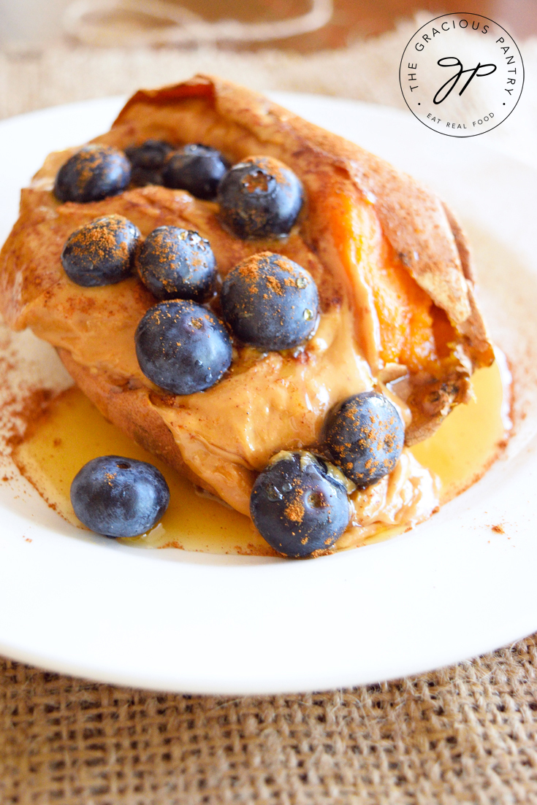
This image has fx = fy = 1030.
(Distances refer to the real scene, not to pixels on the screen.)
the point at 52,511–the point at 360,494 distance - 0.051 metres
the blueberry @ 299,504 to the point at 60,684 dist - 0.044 metres
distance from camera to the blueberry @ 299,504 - 0.156 metres
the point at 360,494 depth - 0.168 metres
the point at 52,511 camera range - 0.171 metres
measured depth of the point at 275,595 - 0.152 metres
